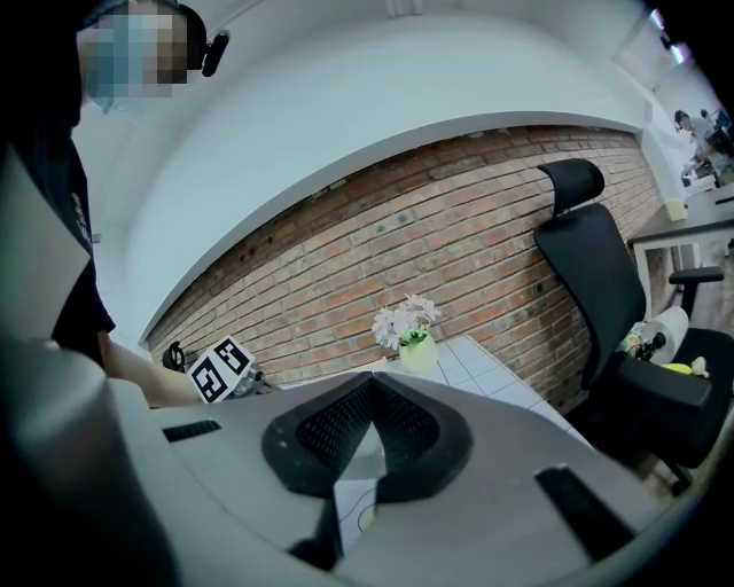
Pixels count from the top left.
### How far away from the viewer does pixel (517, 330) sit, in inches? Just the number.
19.9

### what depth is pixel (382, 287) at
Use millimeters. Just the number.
602

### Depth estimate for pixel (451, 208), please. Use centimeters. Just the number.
54.7

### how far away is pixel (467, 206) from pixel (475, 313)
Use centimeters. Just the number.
37.8

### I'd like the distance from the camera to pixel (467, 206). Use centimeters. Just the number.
53.5

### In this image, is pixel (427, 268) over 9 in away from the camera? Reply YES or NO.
YES

